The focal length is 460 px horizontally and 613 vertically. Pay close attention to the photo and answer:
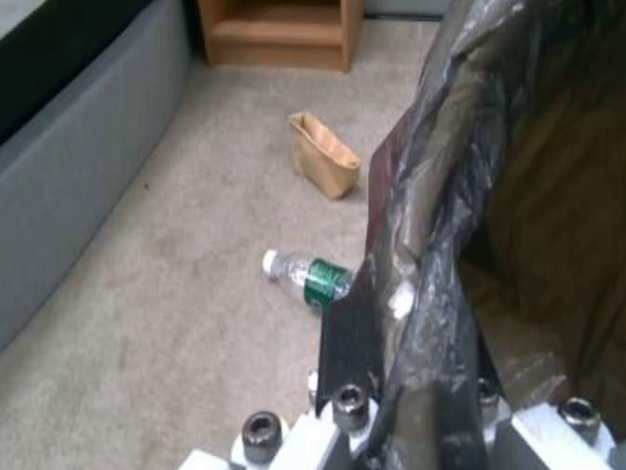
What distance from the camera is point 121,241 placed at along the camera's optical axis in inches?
33.56

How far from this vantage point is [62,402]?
0.650m

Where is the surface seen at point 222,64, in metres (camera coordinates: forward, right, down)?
(1.264, -0.238, -0.337)

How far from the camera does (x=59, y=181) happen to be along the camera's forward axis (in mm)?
780

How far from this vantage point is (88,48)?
84.2cm

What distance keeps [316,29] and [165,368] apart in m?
0.813

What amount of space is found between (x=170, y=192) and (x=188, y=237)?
0.400 feet

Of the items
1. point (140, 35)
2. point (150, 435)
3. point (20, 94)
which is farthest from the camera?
point (140, 35)

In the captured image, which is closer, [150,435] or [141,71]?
[150,435]

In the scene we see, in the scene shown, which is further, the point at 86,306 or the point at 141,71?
the point at 141,71

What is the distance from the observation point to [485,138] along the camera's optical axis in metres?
0.121

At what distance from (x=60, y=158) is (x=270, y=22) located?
672 millimetres

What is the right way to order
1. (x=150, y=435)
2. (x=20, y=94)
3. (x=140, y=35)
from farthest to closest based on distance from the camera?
(x=140, y=35)
(x=20, y=94)
(x=150, y=435)

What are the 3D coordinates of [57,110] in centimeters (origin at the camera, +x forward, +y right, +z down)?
(77.9, -41.0, -14.9)

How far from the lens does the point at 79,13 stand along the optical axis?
2.678 feet

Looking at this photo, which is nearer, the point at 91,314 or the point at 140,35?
the point at 91,314

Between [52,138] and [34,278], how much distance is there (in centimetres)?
16.8

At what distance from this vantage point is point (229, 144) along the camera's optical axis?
3.367 ft

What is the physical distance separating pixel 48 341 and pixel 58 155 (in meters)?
0.224

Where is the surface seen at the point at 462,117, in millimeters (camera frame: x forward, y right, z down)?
(119, 39, -23)

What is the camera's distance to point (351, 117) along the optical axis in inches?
41.77

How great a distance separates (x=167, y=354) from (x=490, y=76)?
64.6 centimetres

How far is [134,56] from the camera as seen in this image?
934 mm
